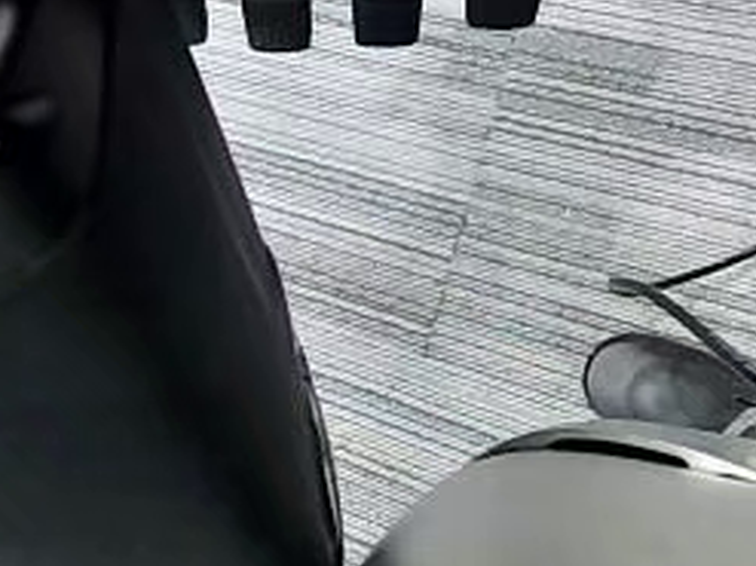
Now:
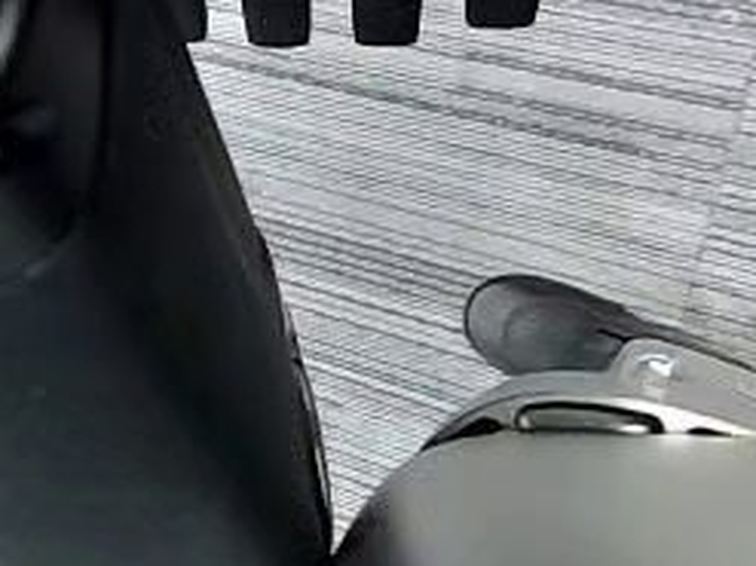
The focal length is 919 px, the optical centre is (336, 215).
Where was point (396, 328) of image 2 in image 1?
hidden
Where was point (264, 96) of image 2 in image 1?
out of view
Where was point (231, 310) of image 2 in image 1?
on the gripper
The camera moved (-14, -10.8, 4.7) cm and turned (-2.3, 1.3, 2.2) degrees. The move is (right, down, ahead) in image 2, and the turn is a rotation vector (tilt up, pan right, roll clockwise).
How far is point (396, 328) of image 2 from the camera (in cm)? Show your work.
Same point in image 1: hidden, so can't triangulate
Depth by eye ≈ 65.8 cm
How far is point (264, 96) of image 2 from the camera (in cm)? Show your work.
Same point in image 1: out of view, so can't triangulate
Depth by eye ≈ 70.4 cm
